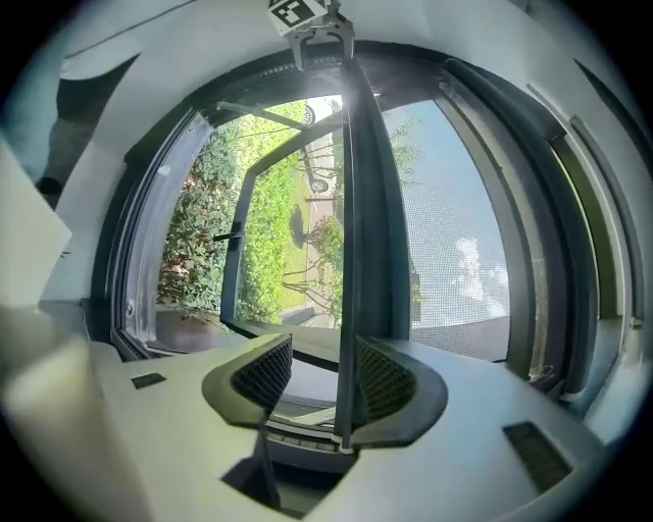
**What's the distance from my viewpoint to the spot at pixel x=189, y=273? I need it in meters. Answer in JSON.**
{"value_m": 0.472}

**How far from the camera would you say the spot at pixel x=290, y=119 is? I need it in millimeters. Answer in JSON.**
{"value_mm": 411}

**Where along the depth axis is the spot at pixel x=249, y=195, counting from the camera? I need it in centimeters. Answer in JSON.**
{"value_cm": 58.9}

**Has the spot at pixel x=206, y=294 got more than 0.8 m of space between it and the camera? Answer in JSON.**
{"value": false}

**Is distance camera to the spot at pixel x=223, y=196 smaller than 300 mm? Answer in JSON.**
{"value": false}

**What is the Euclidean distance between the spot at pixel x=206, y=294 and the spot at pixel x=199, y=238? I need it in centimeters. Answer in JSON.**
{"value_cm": 22.7}

